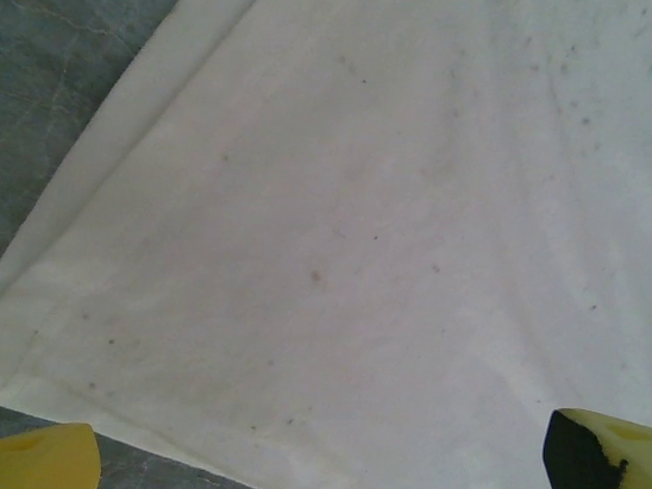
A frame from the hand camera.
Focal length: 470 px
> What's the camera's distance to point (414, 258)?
7.2 inches or so.
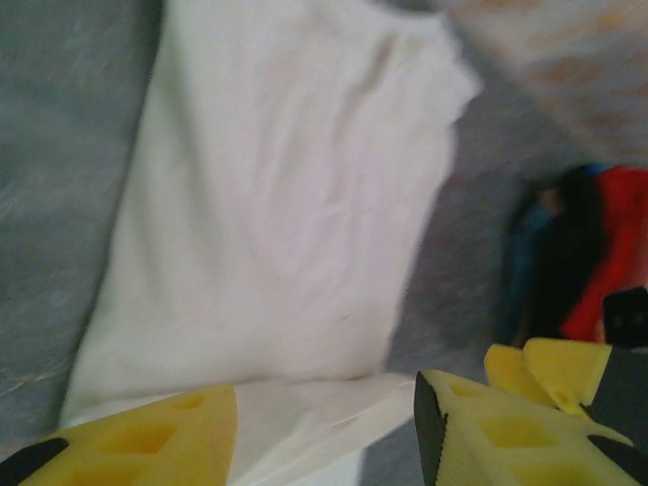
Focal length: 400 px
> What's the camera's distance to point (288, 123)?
9.1 inches or so.
